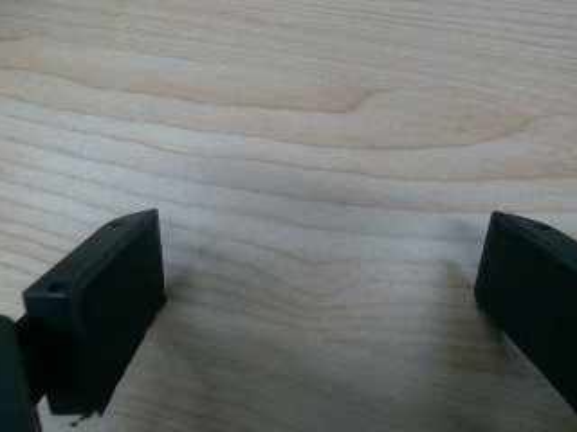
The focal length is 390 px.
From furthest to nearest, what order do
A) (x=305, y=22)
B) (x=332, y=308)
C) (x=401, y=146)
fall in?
1. (x=305, y=22)
2. (x=401, y=146)
3. (x=332, y=308)

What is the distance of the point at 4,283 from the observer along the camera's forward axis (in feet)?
0.330

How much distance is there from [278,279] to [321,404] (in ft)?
0.102

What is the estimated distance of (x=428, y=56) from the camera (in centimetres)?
14.2

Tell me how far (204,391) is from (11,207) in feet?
0.255

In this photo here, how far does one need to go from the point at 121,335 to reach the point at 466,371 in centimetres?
7.7

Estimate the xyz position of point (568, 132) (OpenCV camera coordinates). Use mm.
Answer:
(90, -27, 127)

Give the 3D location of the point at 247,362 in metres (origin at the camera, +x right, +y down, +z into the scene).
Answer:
(-0.010, 0.035, 0.093)

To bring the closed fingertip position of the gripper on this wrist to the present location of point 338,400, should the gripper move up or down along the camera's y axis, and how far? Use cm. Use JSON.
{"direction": "down", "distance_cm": 3.4}

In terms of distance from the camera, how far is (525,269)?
0.076 meters

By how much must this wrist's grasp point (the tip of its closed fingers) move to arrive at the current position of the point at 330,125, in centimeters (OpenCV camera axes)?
(0.7, -3.8, 1.4)

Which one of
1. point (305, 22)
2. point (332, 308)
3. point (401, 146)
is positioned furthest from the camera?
point (305, 22)

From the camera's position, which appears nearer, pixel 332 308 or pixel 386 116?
pixel 332 308

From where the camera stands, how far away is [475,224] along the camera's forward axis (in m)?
0.111

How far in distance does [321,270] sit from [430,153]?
5.2cm

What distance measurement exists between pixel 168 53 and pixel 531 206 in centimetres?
13.0

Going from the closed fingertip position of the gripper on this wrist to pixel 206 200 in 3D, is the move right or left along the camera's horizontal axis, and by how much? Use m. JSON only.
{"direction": "left", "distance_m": 0.030}

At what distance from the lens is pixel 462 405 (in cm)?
8.9

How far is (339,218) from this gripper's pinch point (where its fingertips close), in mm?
11

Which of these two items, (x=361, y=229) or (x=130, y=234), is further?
(x=361, y=229)

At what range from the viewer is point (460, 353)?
0.309 feet

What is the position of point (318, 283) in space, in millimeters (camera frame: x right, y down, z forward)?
(8, 18, 102)

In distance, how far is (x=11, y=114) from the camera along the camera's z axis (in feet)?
0.419

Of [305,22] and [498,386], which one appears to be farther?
[305,22]

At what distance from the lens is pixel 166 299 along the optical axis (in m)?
0.100

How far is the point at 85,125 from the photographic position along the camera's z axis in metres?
0.126

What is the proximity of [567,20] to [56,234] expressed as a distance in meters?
0.195
